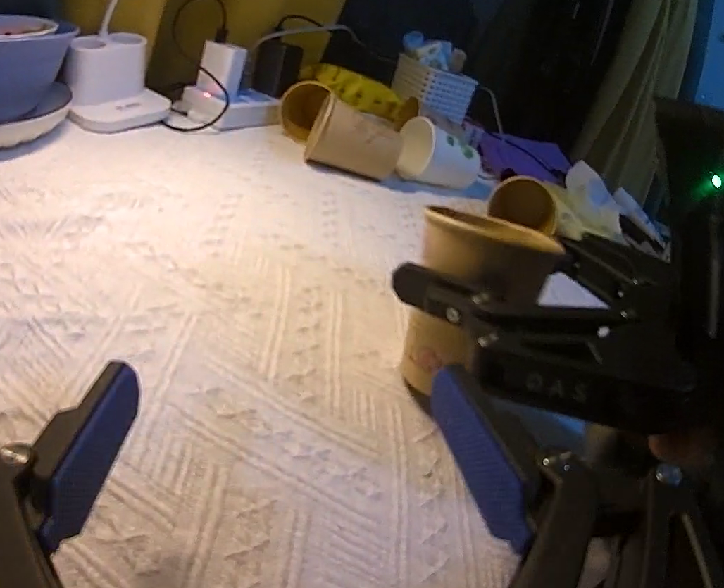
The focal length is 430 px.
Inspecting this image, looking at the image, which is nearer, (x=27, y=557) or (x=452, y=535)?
(x=27, y=557)

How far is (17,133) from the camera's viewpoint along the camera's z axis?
0.23 m

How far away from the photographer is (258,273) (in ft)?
0.80

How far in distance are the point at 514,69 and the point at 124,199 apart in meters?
1.14

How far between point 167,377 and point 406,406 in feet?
0.37

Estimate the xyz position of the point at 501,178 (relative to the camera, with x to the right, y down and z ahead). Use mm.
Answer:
(200, -155, 569)

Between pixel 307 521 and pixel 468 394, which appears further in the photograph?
pixel 307 521

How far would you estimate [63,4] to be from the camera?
0.27m

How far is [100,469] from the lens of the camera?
0.259 feet

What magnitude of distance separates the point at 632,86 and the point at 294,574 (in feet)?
4.30

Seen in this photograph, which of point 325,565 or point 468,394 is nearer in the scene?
point 468,394

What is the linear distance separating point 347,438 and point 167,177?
230 millimetres

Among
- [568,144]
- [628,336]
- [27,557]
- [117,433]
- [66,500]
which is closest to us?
[27,557]

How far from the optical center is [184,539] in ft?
0.39

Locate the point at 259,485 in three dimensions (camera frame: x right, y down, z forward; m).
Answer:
(-0.035, 0.072, 0.146)

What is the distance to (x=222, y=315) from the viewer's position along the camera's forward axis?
0.674 feet

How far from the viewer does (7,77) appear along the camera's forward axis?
8.06 inches

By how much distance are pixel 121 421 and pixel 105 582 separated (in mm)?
59

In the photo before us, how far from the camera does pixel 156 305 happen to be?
0.19 meters

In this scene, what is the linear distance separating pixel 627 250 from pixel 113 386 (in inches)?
9.47

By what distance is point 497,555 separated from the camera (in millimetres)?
156

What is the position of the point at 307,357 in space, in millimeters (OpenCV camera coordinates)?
(-26, 31, 208)

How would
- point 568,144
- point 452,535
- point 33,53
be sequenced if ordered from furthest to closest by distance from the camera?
point 568,144 > point 33,53 > point 452,535
